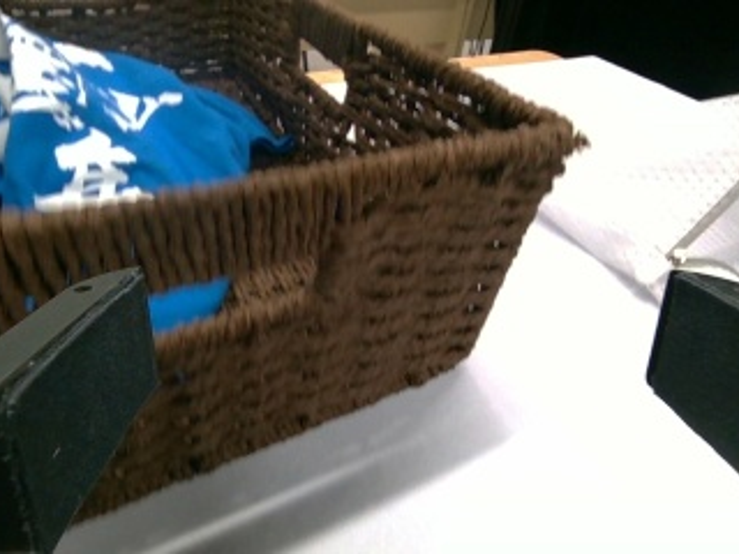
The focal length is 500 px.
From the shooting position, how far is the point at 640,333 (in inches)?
10.91

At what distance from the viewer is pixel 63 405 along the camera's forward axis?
63 mm

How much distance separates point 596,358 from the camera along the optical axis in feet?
0.855

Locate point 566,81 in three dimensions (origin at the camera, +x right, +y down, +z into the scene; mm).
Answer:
(227, -226, 586)

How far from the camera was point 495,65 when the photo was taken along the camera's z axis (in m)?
0.653

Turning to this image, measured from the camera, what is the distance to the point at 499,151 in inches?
5.91

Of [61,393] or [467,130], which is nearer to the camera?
[61,393]

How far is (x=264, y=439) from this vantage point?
0.193 meters

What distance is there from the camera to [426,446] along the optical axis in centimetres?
21.1

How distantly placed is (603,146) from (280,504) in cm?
42.0

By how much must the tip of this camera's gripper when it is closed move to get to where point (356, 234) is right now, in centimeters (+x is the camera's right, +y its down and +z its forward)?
(-0.4, -0.7, 3.3)

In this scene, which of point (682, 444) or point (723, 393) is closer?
point (723, 393)

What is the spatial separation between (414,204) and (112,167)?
0.632 feet

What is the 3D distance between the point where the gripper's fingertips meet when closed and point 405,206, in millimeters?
45

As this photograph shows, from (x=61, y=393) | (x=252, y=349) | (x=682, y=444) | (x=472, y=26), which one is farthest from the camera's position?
(x=472, y=26)

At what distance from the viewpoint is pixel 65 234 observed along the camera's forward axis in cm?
9.9

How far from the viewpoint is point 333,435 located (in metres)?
0.209

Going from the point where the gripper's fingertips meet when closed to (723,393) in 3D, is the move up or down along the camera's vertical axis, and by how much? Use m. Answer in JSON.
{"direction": "down", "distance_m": 0.023}

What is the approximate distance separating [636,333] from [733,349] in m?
0.219

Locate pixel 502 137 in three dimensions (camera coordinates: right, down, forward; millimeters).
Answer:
(40, -42, 152)

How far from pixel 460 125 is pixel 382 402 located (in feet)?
0.406

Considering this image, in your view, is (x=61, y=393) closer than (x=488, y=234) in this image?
Yes

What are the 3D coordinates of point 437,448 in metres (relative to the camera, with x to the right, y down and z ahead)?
(0.028, 0.072, 0.211)

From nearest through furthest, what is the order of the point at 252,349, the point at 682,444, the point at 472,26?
the point at 252,349, the point at 682,444, the point at 472,26

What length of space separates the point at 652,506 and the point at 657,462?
2.2cm

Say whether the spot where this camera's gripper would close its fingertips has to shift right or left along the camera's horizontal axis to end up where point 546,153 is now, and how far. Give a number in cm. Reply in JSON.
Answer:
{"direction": "right", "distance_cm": 5.5}

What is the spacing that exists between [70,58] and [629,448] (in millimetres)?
380
